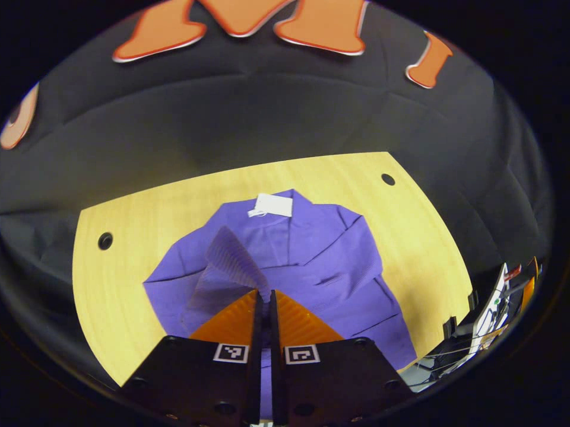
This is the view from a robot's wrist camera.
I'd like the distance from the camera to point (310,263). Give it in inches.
14.5
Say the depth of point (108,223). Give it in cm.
36.2
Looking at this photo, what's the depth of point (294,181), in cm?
51.7
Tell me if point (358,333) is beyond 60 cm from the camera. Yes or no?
No
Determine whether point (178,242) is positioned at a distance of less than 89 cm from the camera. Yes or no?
Yes
